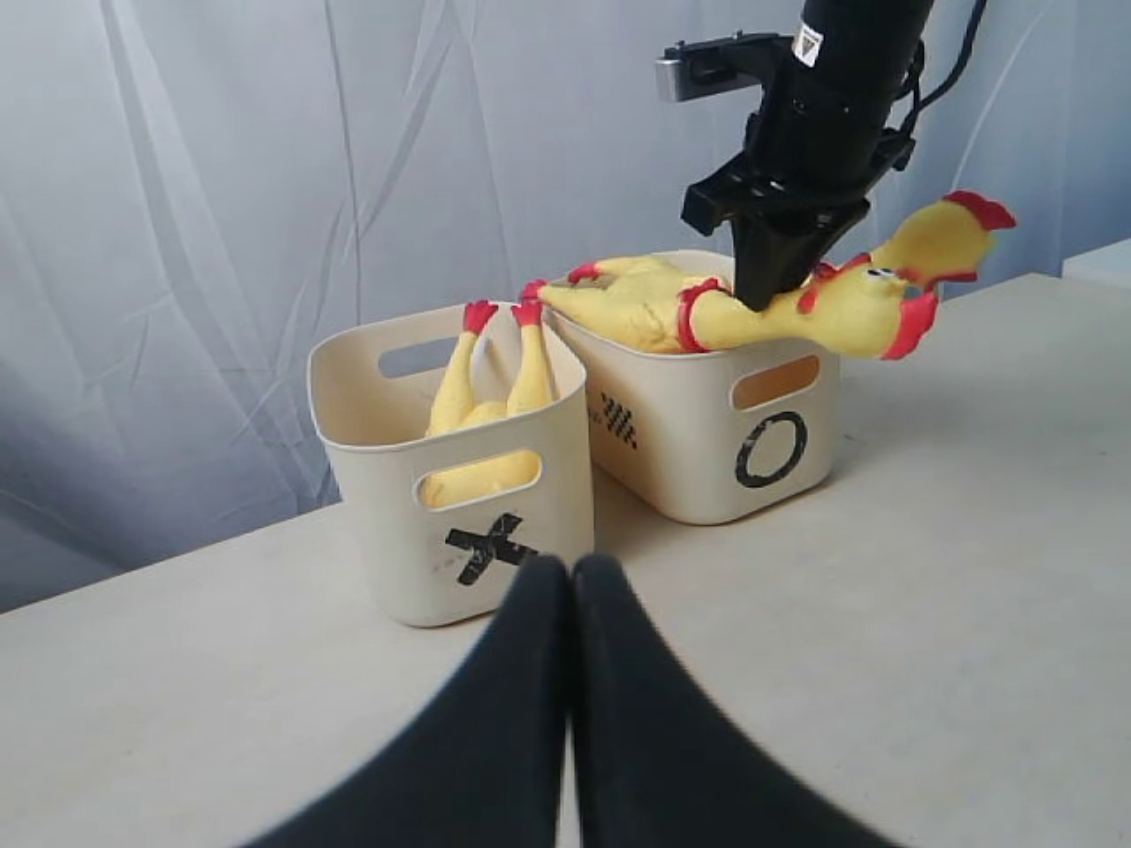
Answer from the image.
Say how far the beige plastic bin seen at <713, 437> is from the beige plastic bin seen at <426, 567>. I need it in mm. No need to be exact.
~214 millimetres
